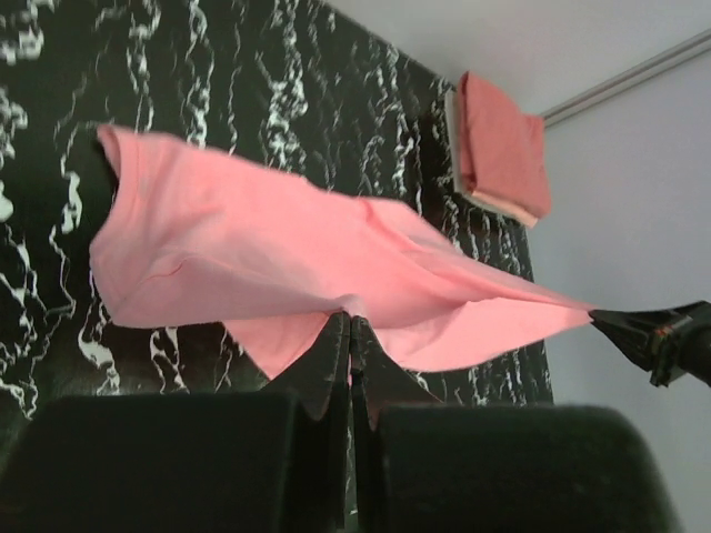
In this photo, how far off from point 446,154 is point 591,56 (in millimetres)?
337

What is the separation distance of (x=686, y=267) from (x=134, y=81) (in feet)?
2.88

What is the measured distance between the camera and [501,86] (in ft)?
2.86

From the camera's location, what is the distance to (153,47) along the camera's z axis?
44.4 cm

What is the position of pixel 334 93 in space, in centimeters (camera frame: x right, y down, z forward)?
(-3.2, -25.2, 61.6)

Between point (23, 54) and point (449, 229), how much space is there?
58.2 cm

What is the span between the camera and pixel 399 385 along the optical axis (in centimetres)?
8.6

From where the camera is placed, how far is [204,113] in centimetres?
46.7

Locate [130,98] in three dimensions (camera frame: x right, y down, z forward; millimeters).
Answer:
(-220, -167, 416)

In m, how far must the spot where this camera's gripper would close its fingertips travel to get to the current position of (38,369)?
0.30

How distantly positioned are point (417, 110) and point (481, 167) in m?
0.15

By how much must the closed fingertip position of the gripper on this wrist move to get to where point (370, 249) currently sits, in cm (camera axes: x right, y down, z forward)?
(1.7, -4.3, 32.7)

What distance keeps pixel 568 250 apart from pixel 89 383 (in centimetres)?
87.6

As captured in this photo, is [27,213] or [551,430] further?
[27,213]

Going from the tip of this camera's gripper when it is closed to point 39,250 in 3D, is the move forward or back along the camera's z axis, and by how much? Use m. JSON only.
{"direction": "forward", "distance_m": 0.189}

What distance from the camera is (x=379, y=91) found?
0.69 m

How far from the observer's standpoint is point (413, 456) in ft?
0.10

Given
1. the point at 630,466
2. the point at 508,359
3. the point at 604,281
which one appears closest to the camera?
the point at 630,466

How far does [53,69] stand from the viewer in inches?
14.78

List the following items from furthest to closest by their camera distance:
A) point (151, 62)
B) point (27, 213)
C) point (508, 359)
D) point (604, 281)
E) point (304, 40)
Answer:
point (604, 281), point (508, 359), point (304, 40), point (151, 62), point (27, 213)

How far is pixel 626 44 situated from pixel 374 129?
0.51m

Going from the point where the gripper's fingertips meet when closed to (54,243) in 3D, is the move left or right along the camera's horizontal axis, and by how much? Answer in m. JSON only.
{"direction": "left", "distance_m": 0.242}

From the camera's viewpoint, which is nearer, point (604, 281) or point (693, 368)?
point (693, 368)

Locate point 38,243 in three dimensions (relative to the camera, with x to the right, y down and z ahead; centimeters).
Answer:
(-25.2, -2.1, 33.9)

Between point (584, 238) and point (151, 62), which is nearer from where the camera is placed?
point (151, 62)

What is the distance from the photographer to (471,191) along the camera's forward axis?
2.342 ft

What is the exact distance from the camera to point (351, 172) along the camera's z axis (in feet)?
1.97
